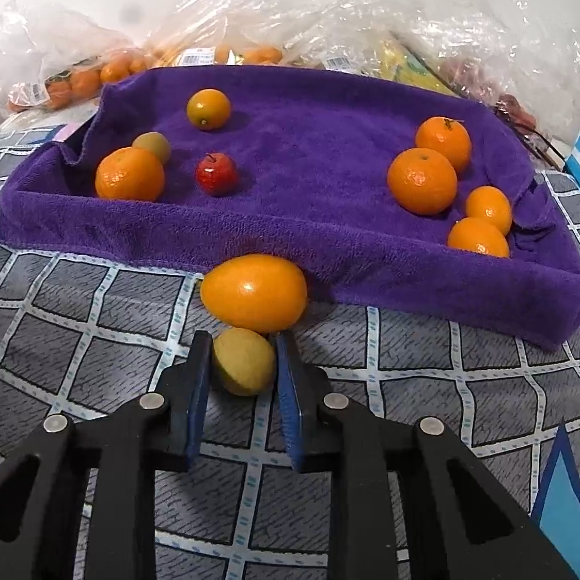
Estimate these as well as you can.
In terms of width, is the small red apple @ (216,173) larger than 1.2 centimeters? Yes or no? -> Yes.
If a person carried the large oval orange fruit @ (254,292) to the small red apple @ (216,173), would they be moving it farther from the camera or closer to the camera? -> farther
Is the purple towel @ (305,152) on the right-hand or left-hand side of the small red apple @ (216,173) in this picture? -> right
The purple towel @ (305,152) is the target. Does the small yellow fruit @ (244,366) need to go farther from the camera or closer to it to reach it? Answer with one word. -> farther
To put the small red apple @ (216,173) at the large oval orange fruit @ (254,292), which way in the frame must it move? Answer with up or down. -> down
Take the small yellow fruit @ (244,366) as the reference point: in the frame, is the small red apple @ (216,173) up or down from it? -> up
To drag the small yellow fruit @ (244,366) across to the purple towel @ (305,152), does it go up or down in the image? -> up
